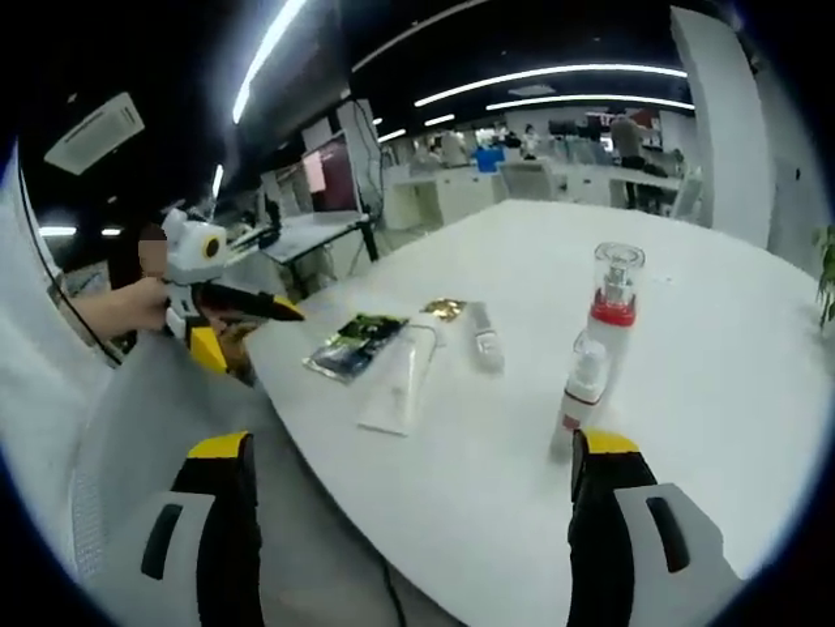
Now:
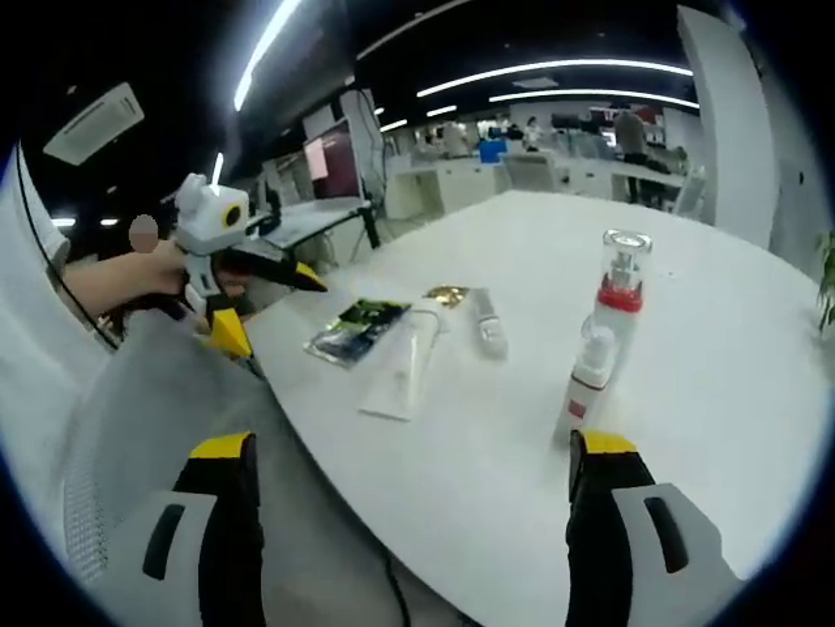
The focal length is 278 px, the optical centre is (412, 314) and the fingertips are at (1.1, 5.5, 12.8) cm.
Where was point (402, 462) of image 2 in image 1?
[400, 476]
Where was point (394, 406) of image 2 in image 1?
[392, 422]
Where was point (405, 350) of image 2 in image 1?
[402, 365]
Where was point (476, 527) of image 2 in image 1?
[474, 537]
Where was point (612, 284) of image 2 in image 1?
[605, 299]
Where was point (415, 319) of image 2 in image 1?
[413, 334]
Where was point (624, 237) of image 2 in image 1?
[617, 251]
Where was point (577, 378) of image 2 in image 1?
[570, 393]
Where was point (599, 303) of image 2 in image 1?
[592, 318]
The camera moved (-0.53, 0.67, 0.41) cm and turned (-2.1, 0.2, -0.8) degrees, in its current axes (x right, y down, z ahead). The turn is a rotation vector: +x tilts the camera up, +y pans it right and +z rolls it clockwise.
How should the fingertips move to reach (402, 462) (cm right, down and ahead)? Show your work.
In image 1: (400, 476)
Lens distortion: too large to triangulate
Depth ≈ 23.2 cm
Right of the camera ≈ -0.9 cm
Down from the camera ≈ 13.7 cm
From the fingertips = (right, down, depth) - fingertips = (-0.9, 13.7, 23.2) - (1.1, 5.5, 12.8) = (-2.0, 8.2, 10.4) cm
Is that point where the fingertips would close? no
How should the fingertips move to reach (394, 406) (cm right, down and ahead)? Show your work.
In image 1: (392, 422)
Lens distortion: small
Without the rotation = (392, 422) rotated by (2.1, -0.2, 0.8) degrees = (390, 410)
Shift in x = 390 - 394 = -4 px, too small to triangulate
Depth ≈ 28.4 cm
Right of the camera ≈ -1.9 cm
Down from the camera ≈ 9.8 cm
From the fingertips = (right, down, depth) - fingertips = (-1.9, 9.8, 28.4) - (1.1, 5.5, 12.8) = (-3.0, 4.3, 15.6) cm
Is that point where the fingertips would close? no
